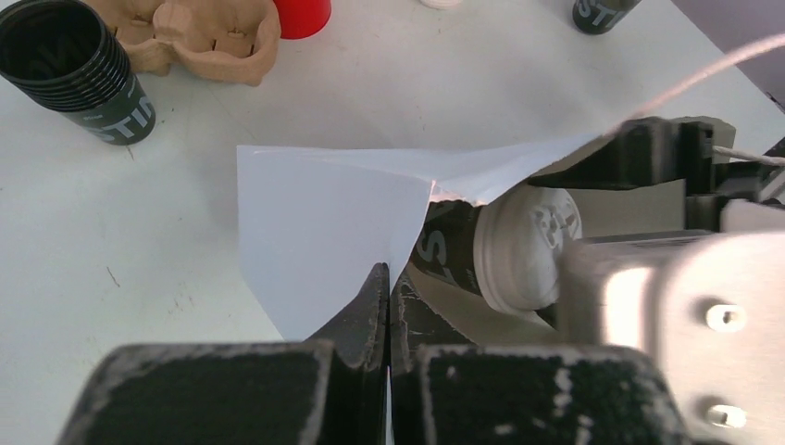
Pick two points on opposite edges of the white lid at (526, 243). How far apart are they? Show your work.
Physical size ≈ 7.5 cm
Edges: (519, 313), (533, 187)
Size in pixels = sqrt((533 - 519)^2 + (313 - 187)^2) = 127 px
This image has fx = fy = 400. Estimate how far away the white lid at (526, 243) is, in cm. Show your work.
Distance = focal length * physical size / size in pixels = 400 * 7.5 / 127 = 23.6 cm
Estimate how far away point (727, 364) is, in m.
0.075
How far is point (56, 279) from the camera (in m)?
0.393
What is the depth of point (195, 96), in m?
0.471
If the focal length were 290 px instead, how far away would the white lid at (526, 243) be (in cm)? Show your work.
Distance = focal length * physical size / size in pixels = 290 * 7.5 / 127 = 17.1 cm
